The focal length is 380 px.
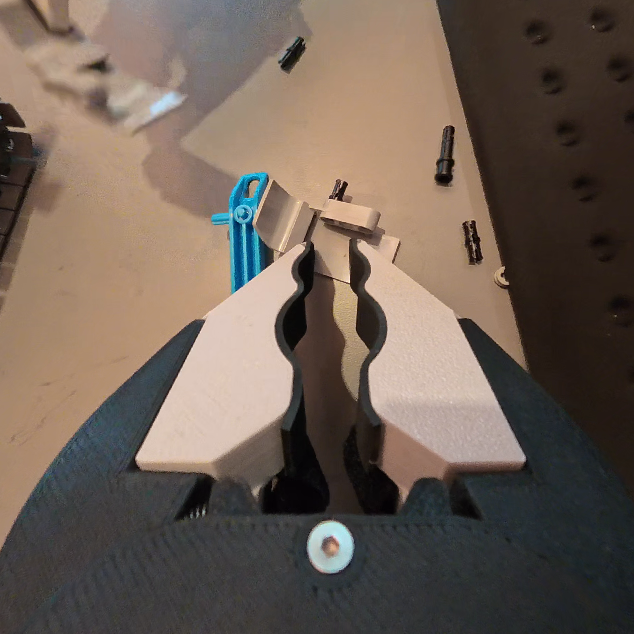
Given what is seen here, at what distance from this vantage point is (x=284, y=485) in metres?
0.14

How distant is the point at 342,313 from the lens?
0.15 m

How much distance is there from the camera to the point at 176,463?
0.219 feet

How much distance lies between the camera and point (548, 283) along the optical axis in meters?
0.12

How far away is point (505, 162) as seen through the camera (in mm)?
134

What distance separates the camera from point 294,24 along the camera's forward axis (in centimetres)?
17.0

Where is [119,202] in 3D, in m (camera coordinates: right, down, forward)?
(-0.090, -0.054, 0.173)

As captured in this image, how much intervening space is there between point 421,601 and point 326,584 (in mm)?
11

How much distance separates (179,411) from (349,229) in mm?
102

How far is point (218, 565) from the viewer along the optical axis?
2.01 inches

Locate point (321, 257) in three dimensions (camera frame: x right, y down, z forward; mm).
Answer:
(2, -26, 154)

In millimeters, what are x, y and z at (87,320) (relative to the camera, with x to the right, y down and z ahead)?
(-98, 0, 168)

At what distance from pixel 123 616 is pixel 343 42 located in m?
0.20

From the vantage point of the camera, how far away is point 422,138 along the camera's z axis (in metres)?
0.15

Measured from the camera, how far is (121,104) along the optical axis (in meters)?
0.18

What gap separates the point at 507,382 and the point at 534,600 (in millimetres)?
39
